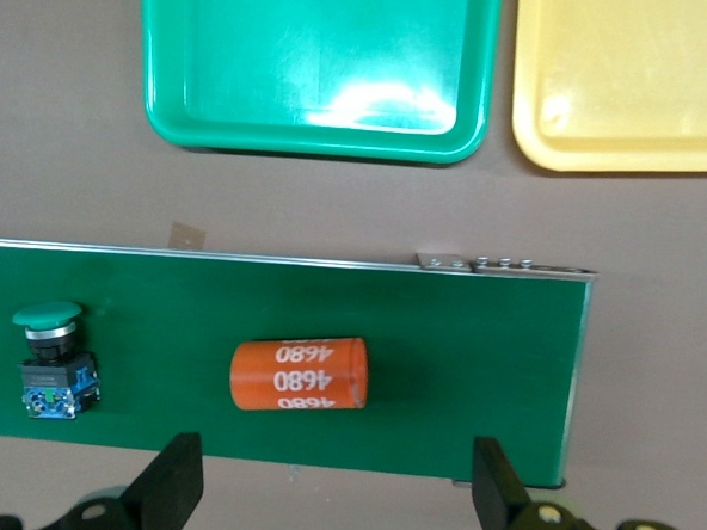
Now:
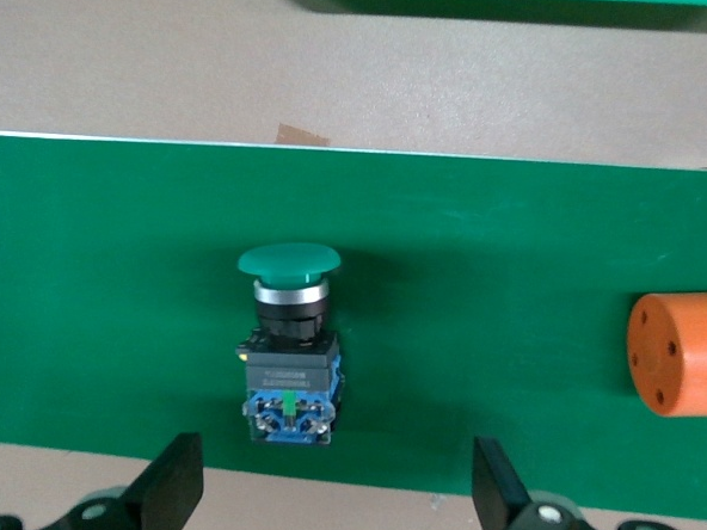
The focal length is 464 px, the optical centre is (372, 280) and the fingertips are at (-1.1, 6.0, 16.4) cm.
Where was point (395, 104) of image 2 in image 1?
[251, 210]
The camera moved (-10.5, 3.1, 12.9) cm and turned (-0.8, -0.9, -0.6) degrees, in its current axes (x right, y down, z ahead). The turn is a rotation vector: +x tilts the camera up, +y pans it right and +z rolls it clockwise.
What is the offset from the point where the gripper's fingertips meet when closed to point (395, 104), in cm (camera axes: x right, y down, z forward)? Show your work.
Match in image 1: (251, 210)
Lens distortion: small
Without the rotation = (251, 210) rotated by (0.8, 0.9, 0.6) degrees = (259, 202)
Shift in x = 259 − 395 = -136 px
Pixels from centre = 259 − 372 = -113 px
Depth = (focal length × move right − pixels from centre × move ahead) / shift = (464 × (-10.5) − (-113) × 12.9) / (-136) = (-4872 − (-1457.7)) / (-136) = -3414.3 / (-136) = 25.1 cm
Right of the camera = (x − centre x) × depth / focal length = (395 − 372) × 25.1 / 464 = 1.2 cm
Down from the camera = (y − centre y) × depth / focal length = (104 − 280) × 25.1 / 464 = -9.5 cm
Offset = (right, down, depth) − fingertips = (1.2, -9.5, 25.1) − (-1.1, 6.0, 16.4) = (2.3, -15.5, 8.7) cm
Would closing now pinch that exact spot? no
